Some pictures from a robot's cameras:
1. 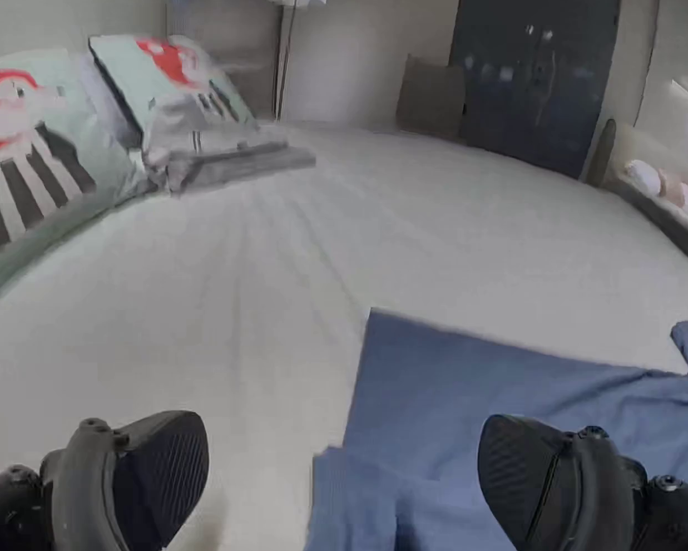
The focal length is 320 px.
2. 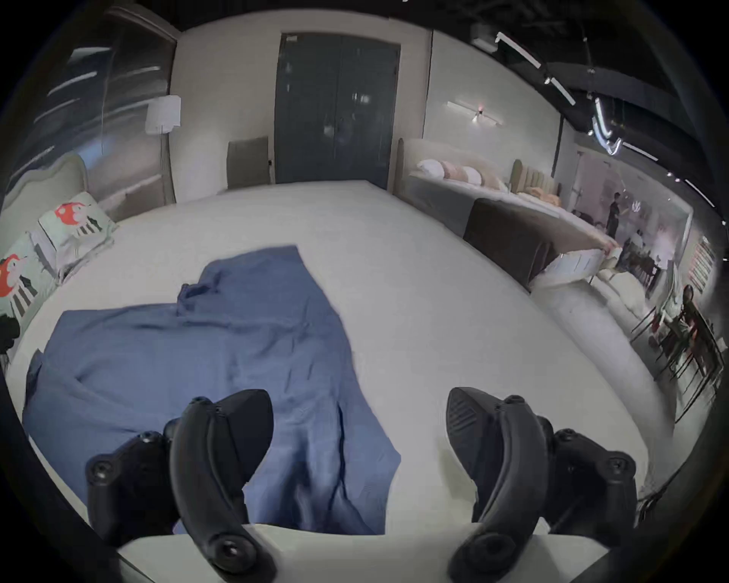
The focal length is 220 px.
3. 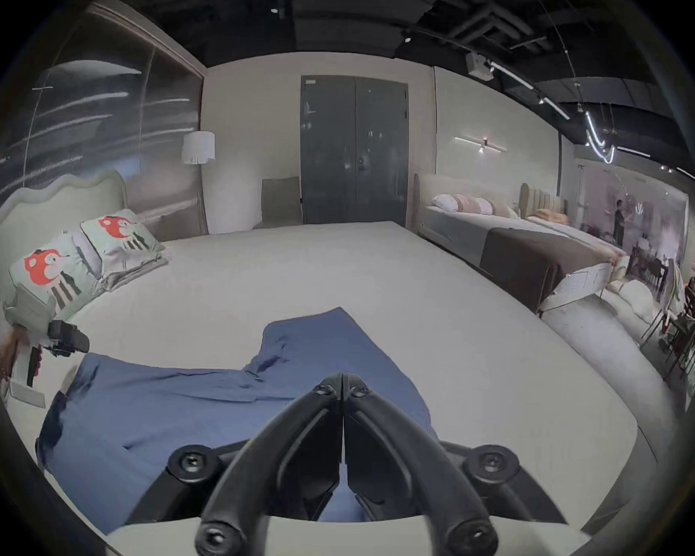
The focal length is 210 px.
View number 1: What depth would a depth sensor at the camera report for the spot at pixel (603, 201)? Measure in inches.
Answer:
32.7 inches
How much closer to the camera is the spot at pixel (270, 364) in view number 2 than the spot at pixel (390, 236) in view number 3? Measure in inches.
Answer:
31.7 inches
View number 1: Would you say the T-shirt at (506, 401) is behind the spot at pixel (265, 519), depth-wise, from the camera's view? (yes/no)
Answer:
Yes
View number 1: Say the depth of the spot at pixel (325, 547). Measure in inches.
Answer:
5.3 inches
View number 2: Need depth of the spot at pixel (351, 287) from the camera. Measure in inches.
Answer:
12.0 inches
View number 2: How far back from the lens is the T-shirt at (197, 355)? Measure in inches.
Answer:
6.9 inches
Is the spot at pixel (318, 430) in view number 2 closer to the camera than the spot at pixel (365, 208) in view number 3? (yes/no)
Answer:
Yes
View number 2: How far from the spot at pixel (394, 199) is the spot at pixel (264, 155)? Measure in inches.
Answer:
55.5 inches
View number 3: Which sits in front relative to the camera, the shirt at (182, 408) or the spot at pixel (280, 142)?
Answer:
The shirt at (182, 408)
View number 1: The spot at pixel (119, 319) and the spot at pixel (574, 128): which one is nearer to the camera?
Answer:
The spot at pixel (119, 319)
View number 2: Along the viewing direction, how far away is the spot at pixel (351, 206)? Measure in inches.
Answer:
26.0 inches
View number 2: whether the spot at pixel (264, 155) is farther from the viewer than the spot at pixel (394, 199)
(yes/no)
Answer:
Yes
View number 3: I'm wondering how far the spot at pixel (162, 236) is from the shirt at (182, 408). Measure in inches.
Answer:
84.8 inches
